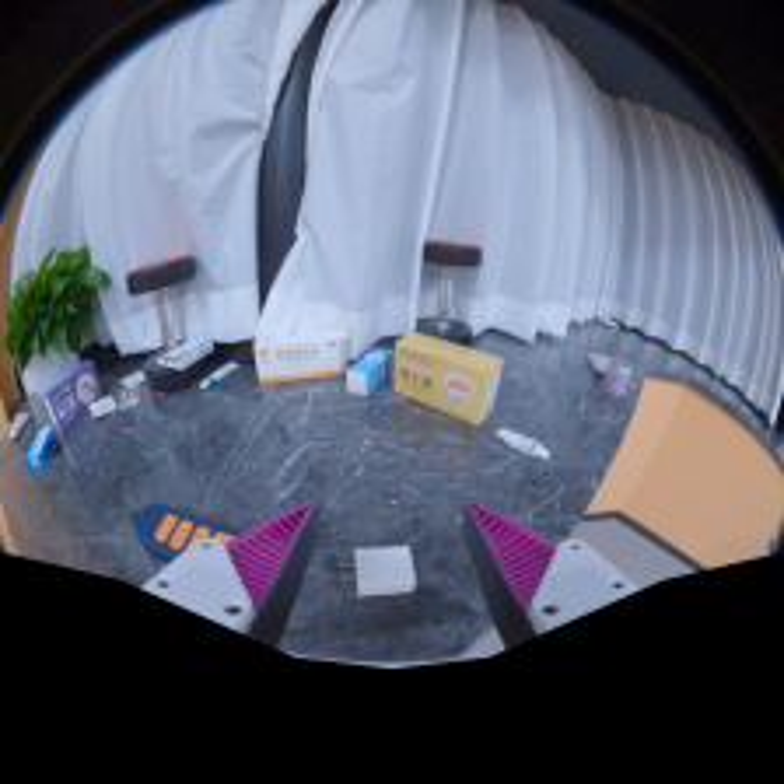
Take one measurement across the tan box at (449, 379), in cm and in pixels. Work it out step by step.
Physical span ≈ 17.0 cm
Endpoints: (398, 362), (495, 394)
Apparent span = √((495 − 398)² + (394 − 362)²) = 102 px
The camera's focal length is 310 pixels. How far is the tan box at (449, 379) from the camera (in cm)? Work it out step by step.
Distance = focal length × physical span ÷ apparent span = 310 × 17.0 ÷ 102 = 51.7 cm
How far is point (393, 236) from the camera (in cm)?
57.1
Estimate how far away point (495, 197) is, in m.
0.63
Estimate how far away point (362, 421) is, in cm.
48.2
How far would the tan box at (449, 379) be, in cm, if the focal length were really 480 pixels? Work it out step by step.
Distance = focal length × physical span ÷ apparent span = 480 × 17.0 ÷ 102 = 80.0 cm
